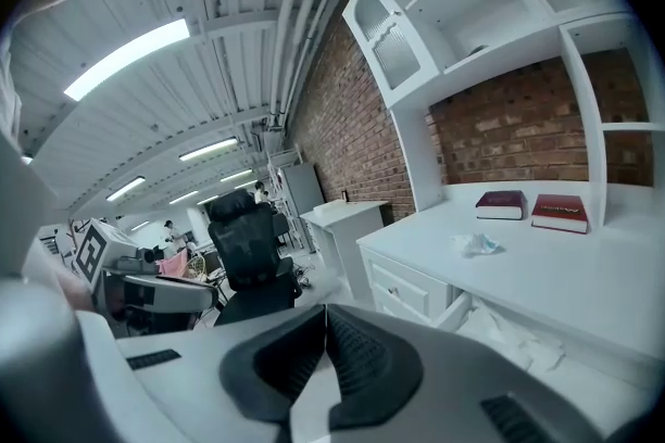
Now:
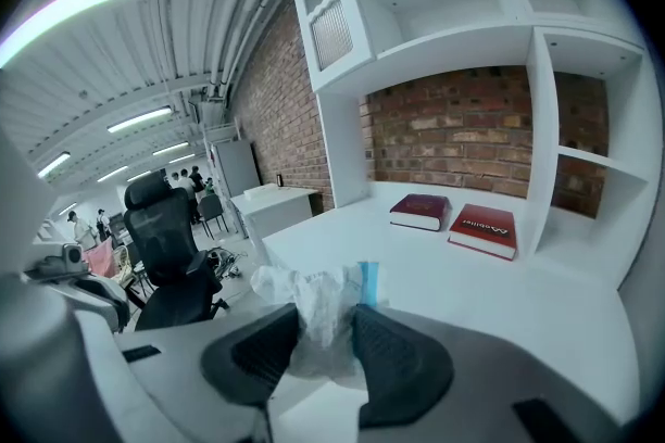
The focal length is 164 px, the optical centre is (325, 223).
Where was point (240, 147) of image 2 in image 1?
[303, 169]
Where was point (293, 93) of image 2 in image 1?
[355, 114]
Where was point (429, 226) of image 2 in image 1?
[513, 216]
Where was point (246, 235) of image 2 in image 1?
[312, 249]
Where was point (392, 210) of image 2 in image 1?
[477, 205]
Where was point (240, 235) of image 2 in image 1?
[306, 250]
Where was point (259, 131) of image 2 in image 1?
[321, 153]
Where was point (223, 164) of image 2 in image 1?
[290, 185]
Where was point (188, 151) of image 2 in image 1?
[251, 177]
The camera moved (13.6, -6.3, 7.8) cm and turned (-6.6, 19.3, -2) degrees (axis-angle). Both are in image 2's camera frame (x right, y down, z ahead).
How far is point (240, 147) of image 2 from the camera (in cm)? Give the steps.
In image 1: (303, 169)
Lens distortion: too large to triangulate
Estimated depth ≈ 218.1 cm
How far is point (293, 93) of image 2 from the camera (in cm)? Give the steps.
In image 1: (355, 114)
Lens distortion: too large to triangulate
Estimated depth ≈ 113.5 cm
